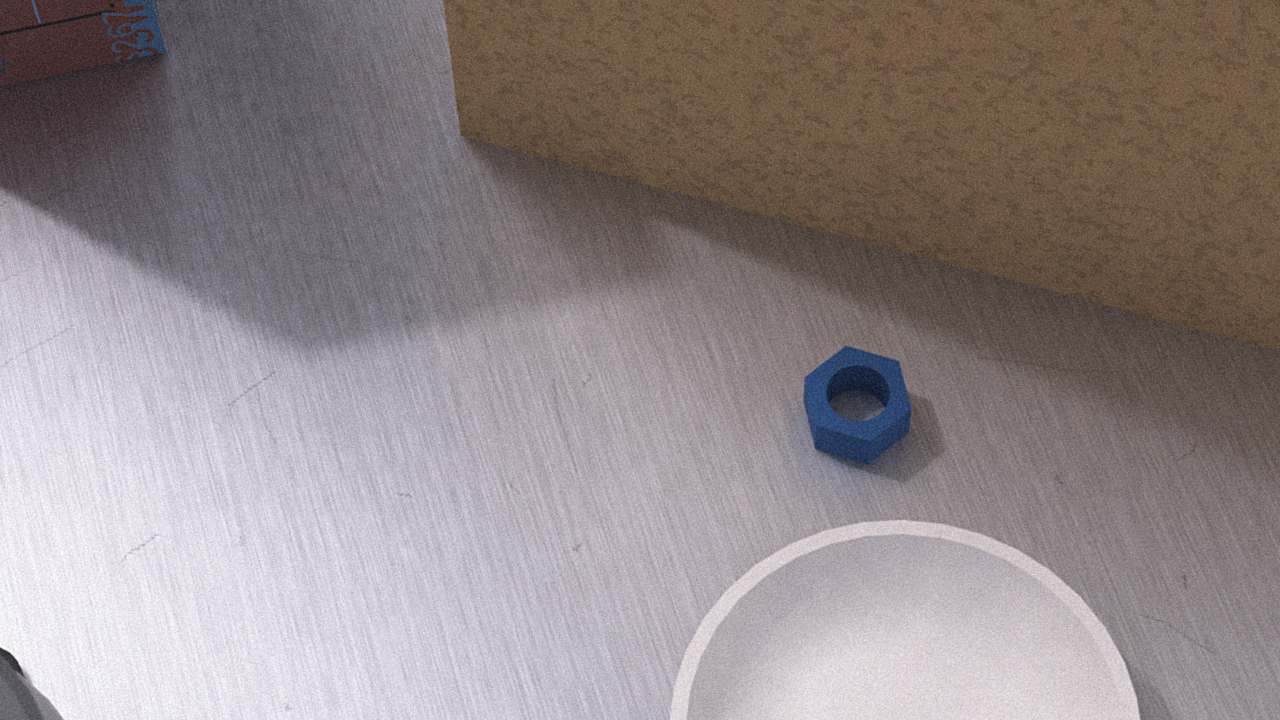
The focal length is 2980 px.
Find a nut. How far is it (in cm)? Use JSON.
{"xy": [864, 378], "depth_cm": 59.8}
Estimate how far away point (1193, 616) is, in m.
0.58
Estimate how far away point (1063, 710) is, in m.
0.56
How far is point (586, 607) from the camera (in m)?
0.58
